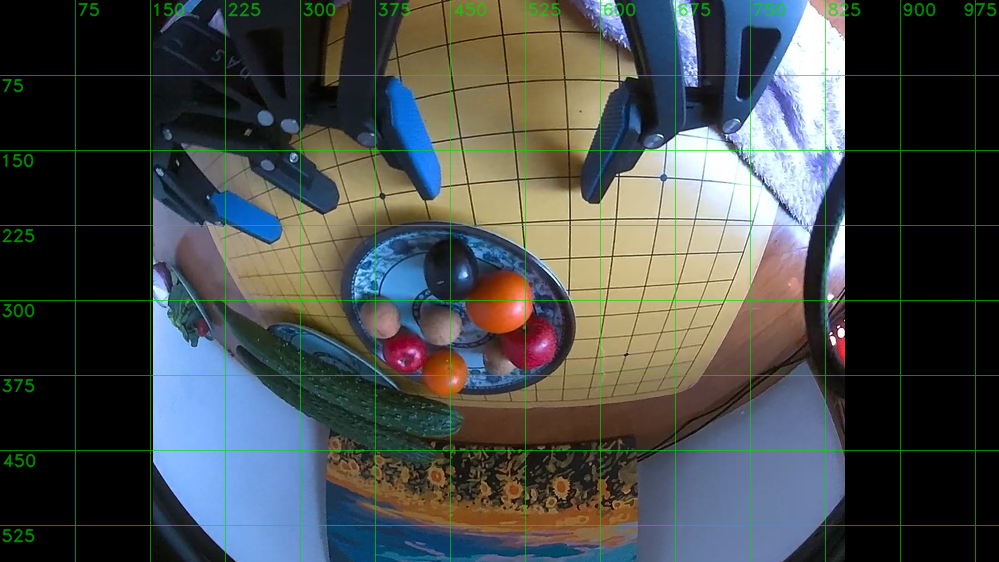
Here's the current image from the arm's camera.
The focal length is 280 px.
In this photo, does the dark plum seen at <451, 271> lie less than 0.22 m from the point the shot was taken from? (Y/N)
Y
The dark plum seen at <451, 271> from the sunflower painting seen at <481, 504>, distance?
0.353 m
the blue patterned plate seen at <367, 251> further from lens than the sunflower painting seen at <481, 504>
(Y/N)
N
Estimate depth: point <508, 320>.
0.130 m
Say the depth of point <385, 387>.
0.208 m
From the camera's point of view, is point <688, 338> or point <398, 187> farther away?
point <688, 338>
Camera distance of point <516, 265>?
0.143 m
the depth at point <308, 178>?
0.102 m
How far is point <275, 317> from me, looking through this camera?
0.221 m
